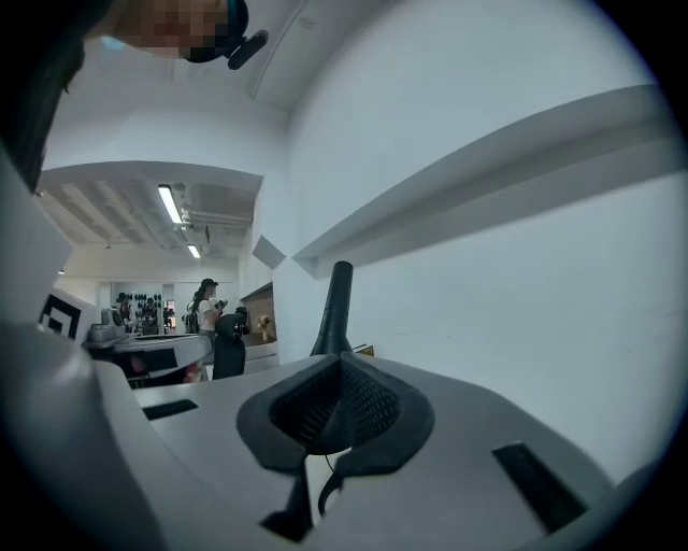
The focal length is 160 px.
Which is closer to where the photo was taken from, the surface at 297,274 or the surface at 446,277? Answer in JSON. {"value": "surface at 446,277"}
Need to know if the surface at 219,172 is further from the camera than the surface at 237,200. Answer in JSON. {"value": false}
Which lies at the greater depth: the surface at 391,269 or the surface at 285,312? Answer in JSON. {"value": "surface at 285,312"}
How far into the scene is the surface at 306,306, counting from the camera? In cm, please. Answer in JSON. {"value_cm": 98.3}
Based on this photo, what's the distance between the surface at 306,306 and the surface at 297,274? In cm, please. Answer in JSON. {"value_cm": 20.3}
